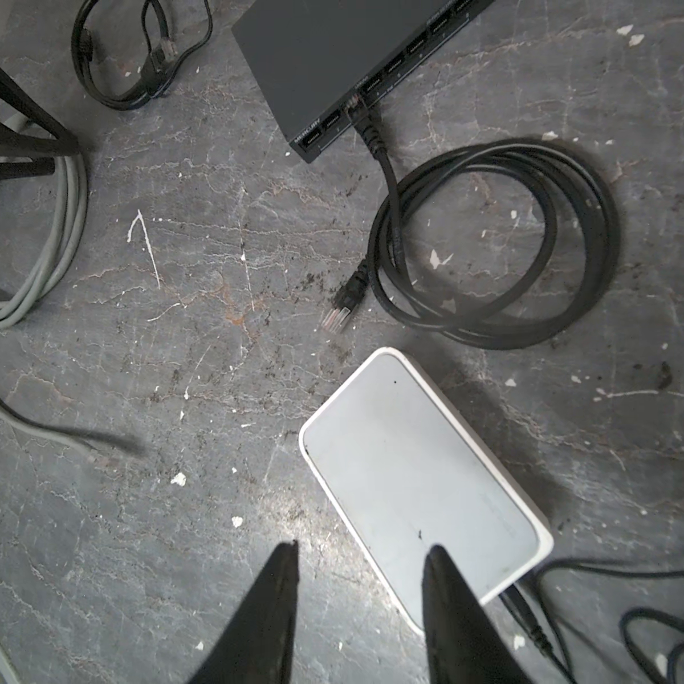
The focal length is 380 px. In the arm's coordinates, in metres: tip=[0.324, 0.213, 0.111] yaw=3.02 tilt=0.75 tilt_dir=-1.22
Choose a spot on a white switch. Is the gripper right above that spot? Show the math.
White switch: at (422, 473)
Going straight down, the gripper lands at: (427, 501)
Offset right in the image ≈ -0.002 m
Offset up in the image ≈ 0.011 m
Image right, in the arm's axes = (cos(yaw), sin(yaw)) = (cos(3.02), sin(3.02)) = (-0.993, 0.121)
Image up, in the arm's axes = (-sin(yaw), cos(yaw)) = (-0.121, -0.993)
Move = offset right · image right + offset up · image up = -0.002 · (-0.993, 0.121) + 0.011 · (-0.121, -0.993) = (0.001, -0.011) m
New position = tip + move = (0.324, 0.213) + (0.001, -0.011) = (0.325, 0.202) m
Distance to move = √(0.001² + (-0.011)²) = 0.011 m
Lined up (within 0.02 m)? 0.011 < 0.02, so yes
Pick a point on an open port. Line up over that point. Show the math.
Open port: at (311, 138)
Going straight down, the gripper lands at: (427, 501)
Offset right in the image ≈ -0.064 m
Offset up in the image ≈ 0.188 m
Image right, in the arm's axes = (cos(yaw), sin(yaw)) = (cos(3.02), sin(3.02)) = (-0.993, 0.121)
Image up, in the arm's axes = (-sin(yaw), cos(yaw)) = (-0.121, -0.993)
Move = offset right · image right + offset up · image up = -0.064 · (-0.993, 0.121) + 0.188 · (-0.121, -0.993) = (0.041, -0.194) m
New position = tip + move = (0.324, 0.213) + (0.041, -0.194) = (0.365, 0.019) m
Distance to move = √(0.041² + (-0.194)²) = 0.198 m
Lined up before the move (within 0.02 m)? 0.198 ≥ 0.02, so no
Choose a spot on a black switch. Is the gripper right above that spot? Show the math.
Black switch: at (310, 47)
Going straight down, the gripper lands at: (427, 501)
Offset right in the image ≈ -0.057 m
Offset up in the image ≈ 0.230 m
Image right, in the arm's axes = (cos(yaw), sin(yaw)) = (cos(3.02), sin(3.02)) = (-0.993, 0.121)
Image up, in the arm's axes = (-sin(yaw), cos(yaw)) = (-0.121, -0.993)
Move = offset right · image right + offset up · image up = -0.057 · (-0.993, 0.121) + 0.230 · (-0.121, -0.993) = (0.029, -0.235) m
New position = tip + move = (0.324, 0.213) + (0.029, -0.235) = (0.353, -0.022) m
Distance to move = √(0.029² + (-0.235)²) = 0.237 m
Lined up (within 0.02 m)? 0.237 ≥ 0.02, so no
